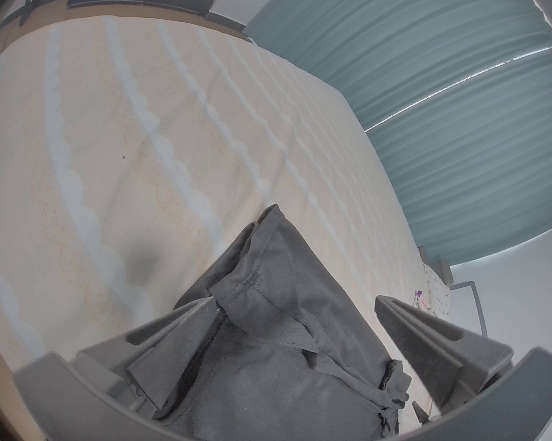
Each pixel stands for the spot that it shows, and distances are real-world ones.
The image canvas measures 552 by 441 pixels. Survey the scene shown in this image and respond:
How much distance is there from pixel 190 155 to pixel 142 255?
0.303 feet

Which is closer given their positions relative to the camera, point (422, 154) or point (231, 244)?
point (231, 244)

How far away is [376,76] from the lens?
101.9 centimetres

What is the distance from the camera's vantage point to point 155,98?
13.0 cm

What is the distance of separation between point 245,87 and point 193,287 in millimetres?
296

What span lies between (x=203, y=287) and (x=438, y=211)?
1.94 metres

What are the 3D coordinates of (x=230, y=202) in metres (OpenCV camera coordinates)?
(-0.042, -0.016, 0.160)

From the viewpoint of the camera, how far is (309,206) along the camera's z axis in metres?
0.25

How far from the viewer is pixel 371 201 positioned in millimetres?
493

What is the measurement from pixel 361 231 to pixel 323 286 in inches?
8.42

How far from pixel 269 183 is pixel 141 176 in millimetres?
133

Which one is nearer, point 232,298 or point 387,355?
point 232,298

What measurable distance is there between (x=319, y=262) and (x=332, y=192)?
0.510 ft

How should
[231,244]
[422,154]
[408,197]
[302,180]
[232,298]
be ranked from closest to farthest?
1. [232,298]
2. [231,244]
3. [302,180]
4. [422,154]
5. [408,197]

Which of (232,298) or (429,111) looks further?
(429,111)

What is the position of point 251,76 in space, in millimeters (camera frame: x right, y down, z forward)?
(-52, -266, 267)

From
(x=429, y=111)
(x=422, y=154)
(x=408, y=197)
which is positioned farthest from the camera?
(x=408, y=197)

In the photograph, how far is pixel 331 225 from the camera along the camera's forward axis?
275 millimetres

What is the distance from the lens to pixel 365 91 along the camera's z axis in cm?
112.9

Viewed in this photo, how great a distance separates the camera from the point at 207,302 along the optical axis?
0.09 metres

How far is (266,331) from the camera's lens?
13.1cm

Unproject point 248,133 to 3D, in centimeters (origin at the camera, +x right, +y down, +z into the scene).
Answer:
(-3.7, -11.0, 20.9)

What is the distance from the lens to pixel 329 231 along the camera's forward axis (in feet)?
0.87
